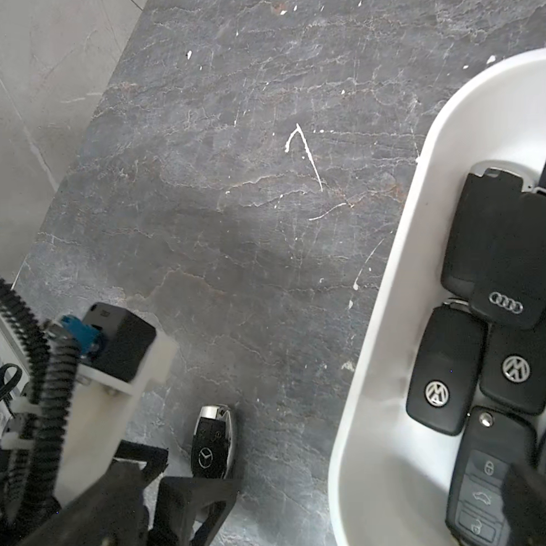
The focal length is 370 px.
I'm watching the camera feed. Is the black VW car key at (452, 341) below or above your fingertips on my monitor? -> The black VW car key at (452, 341) appears above the fingertips in the image.
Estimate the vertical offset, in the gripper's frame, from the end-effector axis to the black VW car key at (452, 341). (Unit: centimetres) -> The TCP, moving up or down in the gripper's own frame to center on the black VW car key at (452, 341), needs to go 4.0cm down.
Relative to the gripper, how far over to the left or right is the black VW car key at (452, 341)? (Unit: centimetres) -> The side-to-side move that centers the gripper on the black VW car key at (452, 341) is 6.9cm to the right.
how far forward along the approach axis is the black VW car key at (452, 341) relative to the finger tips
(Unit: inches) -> The forward distance from the fingertips along the gripper's pointing direction to the black VW car key at (452, 341) is 4.2in.
